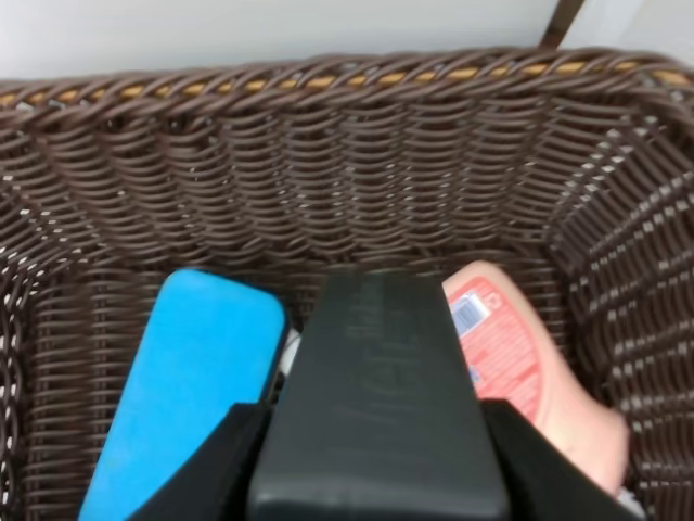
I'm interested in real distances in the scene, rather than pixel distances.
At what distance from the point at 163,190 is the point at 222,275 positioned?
0.06m

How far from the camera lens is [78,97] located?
0.22 m

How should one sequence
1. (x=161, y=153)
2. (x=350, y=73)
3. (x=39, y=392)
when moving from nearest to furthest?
(x=350, y=73)
(x=161, y=153)
(x=39, y=392)

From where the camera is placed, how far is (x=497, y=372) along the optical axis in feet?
0.83

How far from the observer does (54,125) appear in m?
0.23

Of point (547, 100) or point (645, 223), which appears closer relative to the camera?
point (547, 100)

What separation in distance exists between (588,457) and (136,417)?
167 mm

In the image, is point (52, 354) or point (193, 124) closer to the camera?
point (193, 124)

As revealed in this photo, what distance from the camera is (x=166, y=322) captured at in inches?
10.11

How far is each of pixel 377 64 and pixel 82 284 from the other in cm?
16.8

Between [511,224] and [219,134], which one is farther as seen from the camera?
[511,224]

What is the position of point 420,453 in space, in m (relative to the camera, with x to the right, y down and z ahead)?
(0.010, 0.025, 0.086)

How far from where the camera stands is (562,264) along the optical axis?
29.5 centimetres

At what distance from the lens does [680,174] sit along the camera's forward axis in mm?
228

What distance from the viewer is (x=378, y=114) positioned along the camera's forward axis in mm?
227

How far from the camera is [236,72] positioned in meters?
0.22

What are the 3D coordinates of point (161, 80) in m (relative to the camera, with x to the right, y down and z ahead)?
(-0.061, -0.059, 0.218)

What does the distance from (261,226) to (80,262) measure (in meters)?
0.09

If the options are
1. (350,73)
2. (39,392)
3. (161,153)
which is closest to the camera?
(350,73)

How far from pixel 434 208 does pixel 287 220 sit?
0.205 feet

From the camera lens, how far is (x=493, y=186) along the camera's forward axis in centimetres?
27.0

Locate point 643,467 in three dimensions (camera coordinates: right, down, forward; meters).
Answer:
(0.112, 0.079, 0.252)

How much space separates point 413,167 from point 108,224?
128 mm
